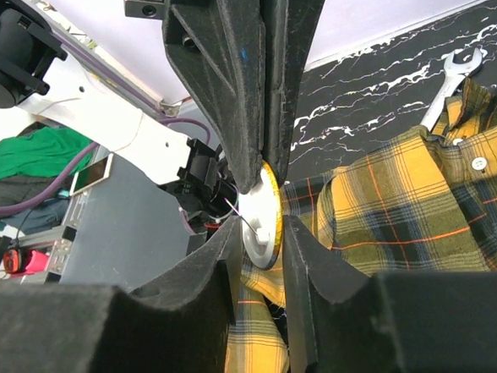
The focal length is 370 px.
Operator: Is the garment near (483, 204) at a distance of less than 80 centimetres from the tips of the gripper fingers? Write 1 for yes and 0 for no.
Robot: 1
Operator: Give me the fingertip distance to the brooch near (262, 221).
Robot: 0.014 metres
